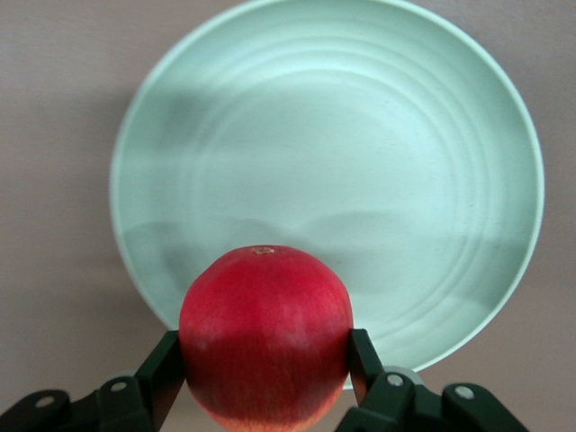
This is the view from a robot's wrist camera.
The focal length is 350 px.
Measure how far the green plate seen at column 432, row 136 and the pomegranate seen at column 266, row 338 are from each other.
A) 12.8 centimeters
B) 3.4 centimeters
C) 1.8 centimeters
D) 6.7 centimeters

A) 12.8 centimeters

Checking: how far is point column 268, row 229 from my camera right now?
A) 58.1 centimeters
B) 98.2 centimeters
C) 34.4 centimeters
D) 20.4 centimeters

D) 20.4 centimeters

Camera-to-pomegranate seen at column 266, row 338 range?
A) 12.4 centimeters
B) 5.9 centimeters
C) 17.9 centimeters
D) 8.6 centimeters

A) 12.4 centimeters

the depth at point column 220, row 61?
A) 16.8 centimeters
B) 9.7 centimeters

A) 16.8 centimeters

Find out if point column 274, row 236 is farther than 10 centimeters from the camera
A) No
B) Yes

B) Yes

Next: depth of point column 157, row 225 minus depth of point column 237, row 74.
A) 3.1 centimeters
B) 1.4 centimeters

A) 3.1 centimeters

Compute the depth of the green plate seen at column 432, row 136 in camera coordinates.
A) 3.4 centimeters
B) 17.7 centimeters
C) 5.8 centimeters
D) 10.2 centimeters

B) 17.7 centimeters

